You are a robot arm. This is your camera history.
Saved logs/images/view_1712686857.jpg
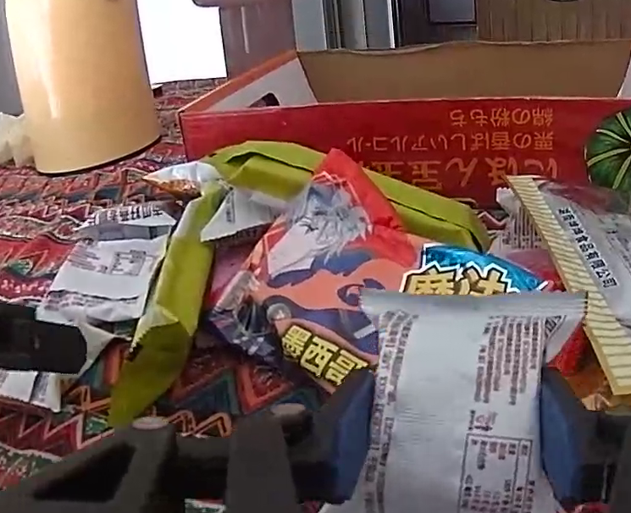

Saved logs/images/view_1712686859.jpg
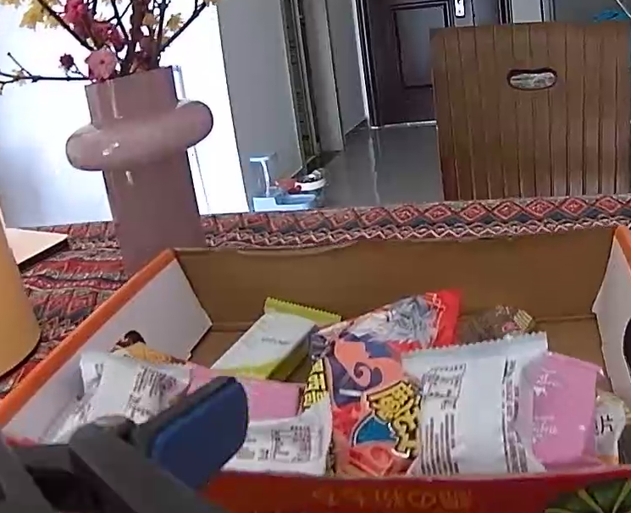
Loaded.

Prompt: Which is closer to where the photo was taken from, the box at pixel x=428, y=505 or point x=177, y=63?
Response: the box at pixel x=428, y=505

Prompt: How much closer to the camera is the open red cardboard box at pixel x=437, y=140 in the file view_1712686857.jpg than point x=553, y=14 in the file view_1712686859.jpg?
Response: 235 cm

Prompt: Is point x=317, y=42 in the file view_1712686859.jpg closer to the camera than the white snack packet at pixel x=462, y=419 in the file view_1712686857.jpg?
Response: no

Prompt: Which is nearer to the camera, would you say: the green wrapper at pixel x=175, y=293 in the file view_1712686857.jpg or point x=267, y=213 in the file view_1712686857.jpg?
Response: the green wrapper at pixel x=175, y=293 in the file view_1712686857.jpg

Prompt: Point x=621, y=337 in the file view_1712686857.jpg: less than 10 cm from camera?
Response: no

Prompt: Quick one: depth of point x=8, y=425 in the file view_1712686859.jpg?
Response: 29 cm

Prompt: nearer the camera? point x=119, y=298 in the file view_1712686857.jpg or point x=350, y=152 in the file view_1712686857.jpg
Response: point x=119, y=298 in the file view_1712686857.jpg

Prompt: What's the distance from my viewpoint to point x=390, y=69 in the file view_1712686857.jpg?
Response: 57 cm

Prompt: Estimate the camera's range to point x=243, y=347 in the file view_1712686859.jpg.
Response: 41 cm

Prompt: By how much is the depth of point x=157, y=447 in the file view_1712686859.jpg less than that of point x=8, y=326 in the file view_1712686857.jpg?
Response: 9 cm

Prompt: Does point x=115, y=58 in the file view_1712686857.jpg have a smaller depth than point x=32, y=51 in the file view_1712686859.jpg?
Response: yes

